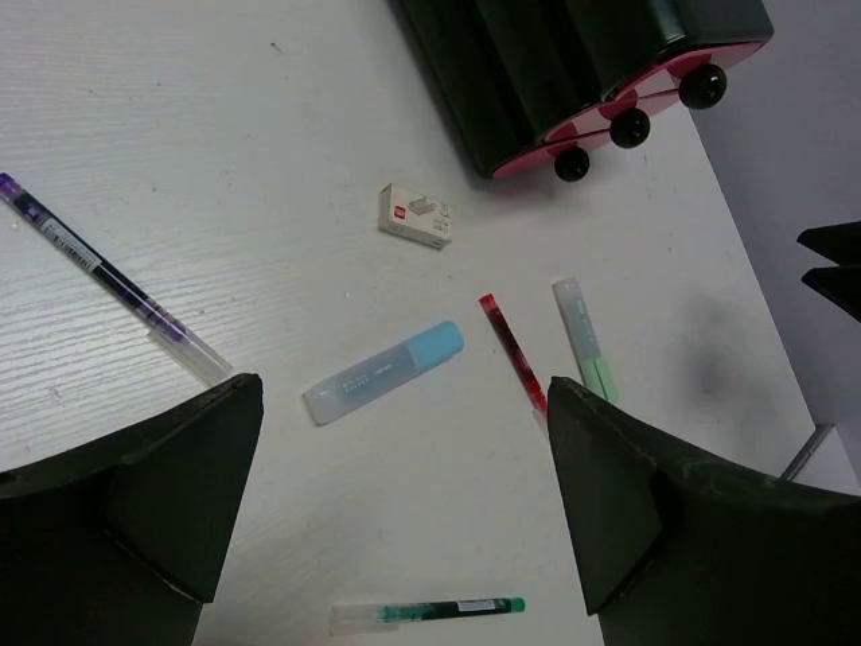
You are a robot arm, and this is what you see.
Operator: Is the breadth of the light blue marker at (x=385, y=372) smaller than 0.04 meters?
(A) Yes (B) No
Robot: A
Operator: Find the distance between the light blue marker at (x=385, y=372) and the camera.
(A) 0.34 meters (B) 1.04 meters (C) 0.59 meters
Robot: A
